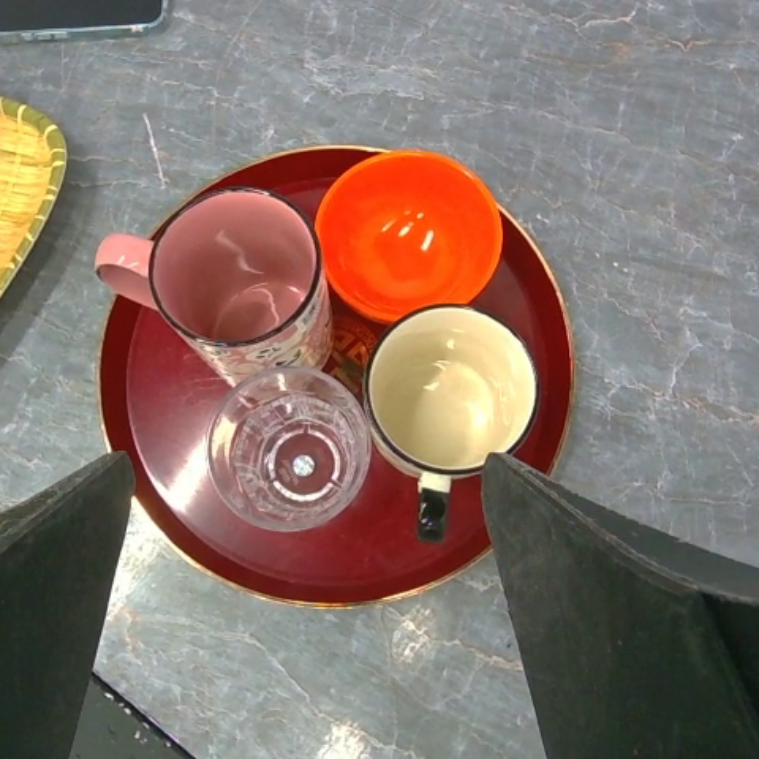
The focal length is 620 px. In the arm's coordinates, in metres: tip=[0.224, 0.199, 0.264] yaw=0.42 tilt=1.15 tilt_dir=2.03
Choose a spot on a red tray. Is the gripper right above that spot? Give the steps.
Red tray: pixel (367, 557)
Where the gripper would land: (340, 513)
Offset right in the image ~ 0.011 m
Offset up in the image ~ -0.021 m
Image right, in the arm's axes = (cos(yaw), sin(yaw)) = (cos(0.42), sin(0.42)) = (0.913, 0.408)
Image up, in the arm's axes = (-sin(yaw), cos(yaw)) = (-0.408, 0.913)
Move = offset right * image right + offset up * image up = 0.011 * (0.913, 0.408) + (-0.021) * (-0.408, 0.913) = (0.019, -0.015) m
Goal = tip + move = (0.224, 0.199) + (0.019, -0.015) = (0.243, 0.184) m
Distance to move = sqrt(0.019**2 + (-0.015)**2) = 0.024 m
Lined up (within 0.02 m)? 0.024 >= 0.02, so no
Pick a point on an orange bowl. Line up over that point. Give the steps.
Orange bowl: pixel (408, 225)
Where the gripper would land: (340, 513)
Offset right in the image ~ 0.045 m
Offset up in the image ~ 0.181 m
Image right, in the arm's axes = (cos(yaw), sin(yaw)) = (cos(0.42), sin(0.42)) = (0.913, 0.408)
Image up, in the arm's axes = (-sin(yaw), cos(yaw)) = (-0.408, 0.913)
Move = offset right * image right + offset up * image up = 0.045 * (0.913, 0.408) + 0.181 * (-0.408, 0.913) = (-0.033, 0.184) m
Goal = tip + move = (0.224, 0.199) + (-0.033, 0.184) = (0.191, 0.383) m
Distance to move = sqrt((-0.033)**2 + 0.184**2) = 0.187 m
Lined up to begin with (within 0.02 m)? 0.187 >= 0.02, so no
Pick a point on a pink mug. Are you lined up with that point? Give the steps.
Pink mug: pixel (230, 272)
Where the gripper would land: (340, 513)
Offset right in the image ~ -0.066 m
Offset up in the image ~ 0.148 m
Image right, in the arm's axes = (cos(yaw), sin(yaw)) = (cos(0.42), sin(0.42)) = (0.913, 0.408)
Image up, in the arm's axes = (-sin(yaw), cos(yaw)) = (-0.408, 0.913)
Move = offset right * image right + offset up * image up = -0.066 * (0.913, 0.408) + 0.148 * (-0.408, 0.913) = (-0.121, 0.108) m
Goal = tip + move = (0.224, 0.199) + (-0.121, 0.108) = (0.103, 0.307) m
Distance to move = sqrt((-0.121)**2 + 0.108**2) = 0.162 m
Lined up (within 0.02 m)? 0.162 >= 0.02, so no
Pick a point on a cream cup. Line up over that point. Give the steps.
Cream cup: pixel (451, 378)
Where the gripper would land: (340, 513)
Offset right in the image ~ 0.068 m
Offset up in the image ~ 0.087 m
Image right, in the arm's axes = (cos(yaw), sin(yaw)) = (cos(0.42), sin(0.42)) = (0.913, 0.408)
Image up, in the arm's axes = (-sin(yaw), cos(yaw)) = (-0.408, 0.913)
Move = offset right * image right + offset up * image up = 0.068 * (0.913, 0.408) + 0.087 * (-0.408, 0.913) = (0.027, 0.107) m
Goal = tip + move = (0.224, 0.199) + (0.027, 0.107) = (0.251, 0.306) m
Distance to move = sqrt(0.027**2 + 0.107**2) = 0.110 m
Lined up to begin with (within 0.02 m)? 0.110 >= 0.02, so no
